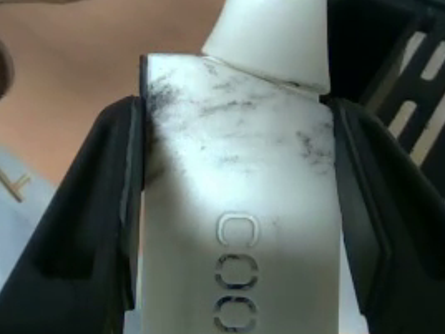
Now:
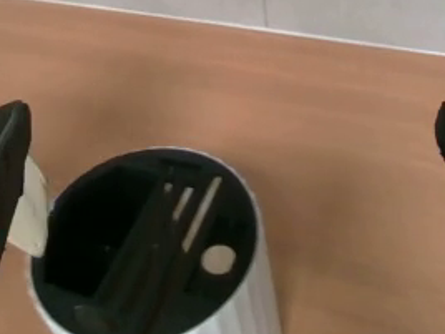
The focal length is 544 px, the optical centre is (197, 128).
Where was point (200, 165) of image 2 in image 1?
out of view
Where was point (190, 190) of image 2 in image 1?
out of view
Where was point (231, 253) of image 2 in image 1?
out of view
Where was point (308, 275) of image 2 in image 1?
out of view
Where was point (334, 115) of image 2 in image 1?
out of view
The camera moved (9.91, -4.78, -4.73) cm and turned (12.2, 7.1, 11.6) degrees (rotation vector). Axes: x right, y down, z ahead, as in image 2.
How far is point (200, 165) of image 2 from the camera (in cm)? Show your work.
Match in image 1: out of view, so can't triangulate
Depth by eye ≈ 36.6 cm
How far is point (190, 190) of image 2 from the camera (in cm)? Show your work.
Match in image 1: out of view, so can't triangulate
Depth by eye ≈ 35.9 cm
